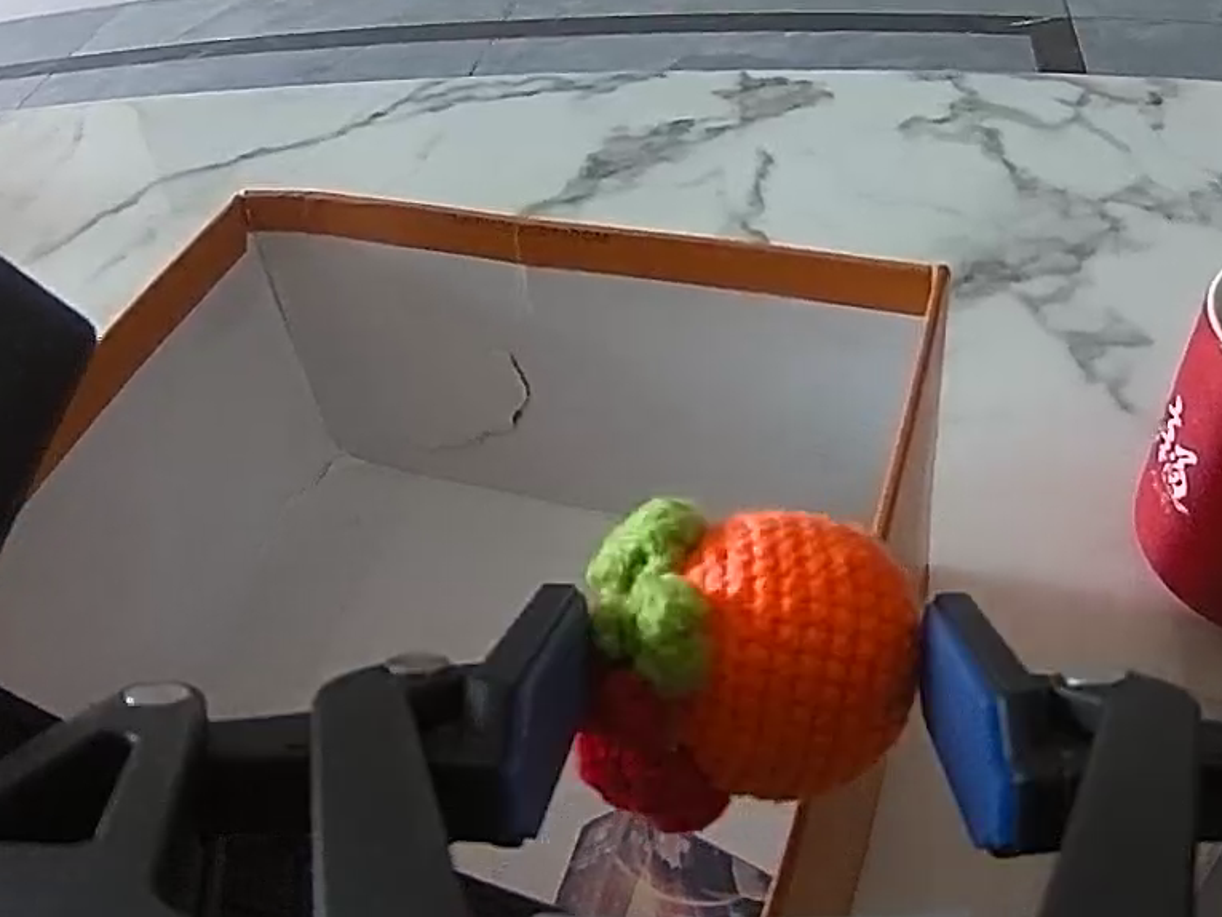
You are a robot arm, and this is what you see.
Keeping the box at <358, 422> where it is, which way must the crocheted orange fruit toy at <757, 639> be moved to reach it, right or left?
Left
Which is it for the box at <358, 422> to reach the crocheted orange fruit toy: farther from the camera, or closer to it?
Closer
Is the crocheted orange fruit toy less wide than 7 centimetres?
Yes
